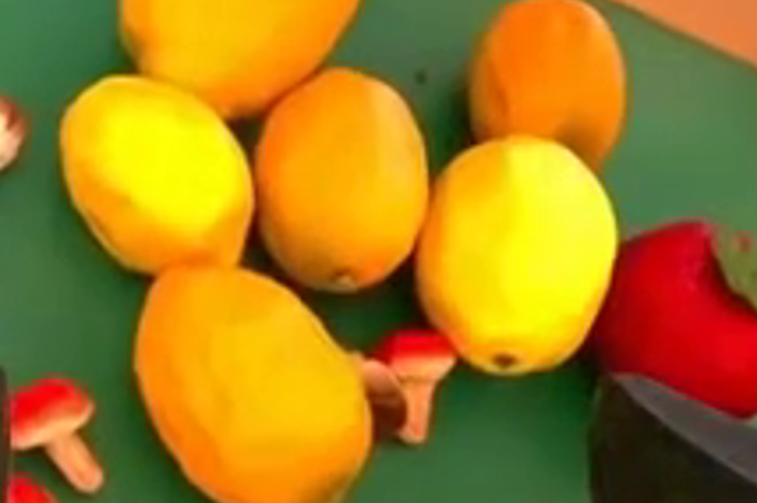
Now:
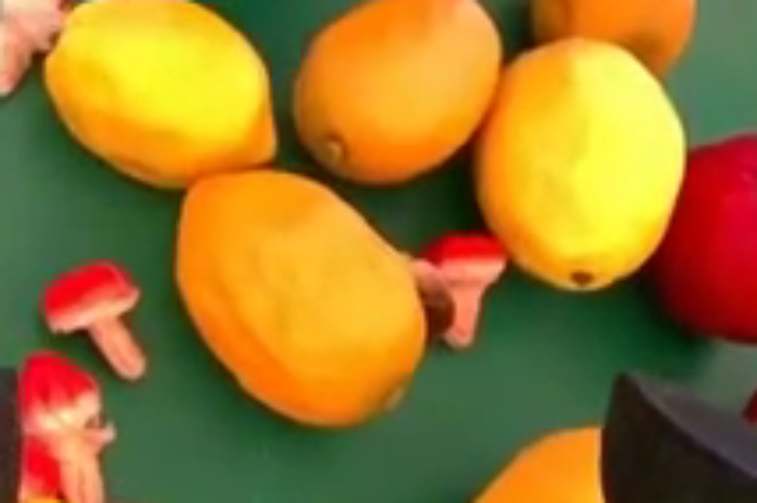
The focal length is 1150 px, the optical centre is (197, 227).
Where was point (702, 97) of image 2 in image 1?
[634, 185]
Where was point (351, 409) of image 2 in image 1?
out of view
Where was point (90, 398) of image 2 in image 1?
out of view
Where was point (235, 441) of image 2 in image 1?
out of view
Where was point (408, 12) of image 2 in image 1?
[351, 113]
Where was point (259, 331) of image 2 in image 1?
[212, 441]
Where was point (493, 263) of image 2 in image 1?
[441, 360]
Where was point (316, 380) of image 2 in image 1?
[273, 476]
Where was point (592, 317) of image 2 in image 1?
[543, 406]
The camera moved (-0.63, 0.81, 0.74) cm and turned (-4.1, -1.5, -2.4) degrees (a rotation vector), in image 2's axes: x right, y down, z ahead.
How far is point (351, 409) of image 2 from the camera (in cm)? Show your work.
Match in image 1: out of view, so can't triangulate
Estimated depth ≈ 30.0 cm
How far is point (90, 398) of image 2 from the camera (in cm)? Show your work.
Match in image 1: out of view, so can't triangulate
Estimated depth ≈ 29.4 cm
